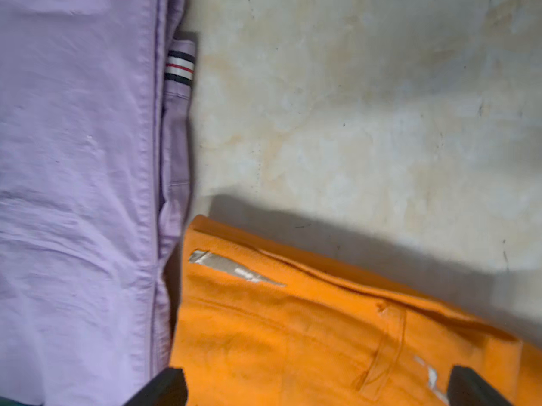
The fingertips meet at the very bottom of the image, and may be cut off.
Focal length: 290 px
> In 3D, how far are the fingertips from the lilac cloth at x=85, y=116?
approximately 9.7 inches
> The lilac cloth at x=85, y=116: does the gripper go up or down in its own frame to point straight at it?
up
